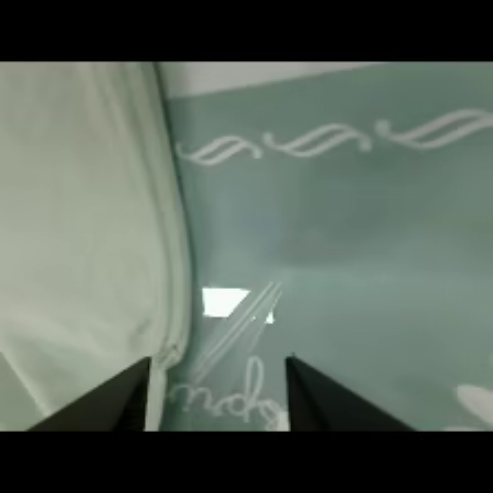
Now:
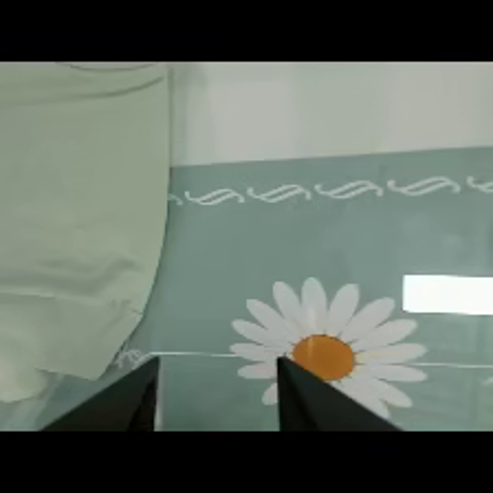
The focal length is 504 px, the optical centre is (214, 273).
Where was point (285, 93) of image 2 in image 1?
out of view
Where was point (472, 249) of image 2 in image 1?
out of view
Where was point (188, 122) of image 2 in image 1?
out of view
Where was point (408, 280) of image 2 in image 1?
out of view
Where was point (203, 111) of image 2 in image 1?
out of view
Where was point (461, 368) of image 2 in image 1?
out of view
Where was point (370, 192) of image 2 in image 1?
out of view
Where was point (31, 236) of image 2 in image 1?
[105, 211]
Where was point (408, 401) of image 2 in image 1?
out of view
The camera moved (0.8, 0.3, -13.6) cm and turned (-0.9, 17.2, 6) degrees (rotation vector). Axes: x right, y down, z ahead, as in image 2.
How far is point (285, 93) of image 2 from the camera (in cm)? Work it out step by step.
Same point in image 1: out of view, so can't triangulate
Estimated depth ~ 24.2 cm
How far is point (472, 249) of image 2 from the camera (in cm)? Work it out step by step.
Same point in image 1: out of view, so can't triangulate
Estimated depth ~ 26.3 cm
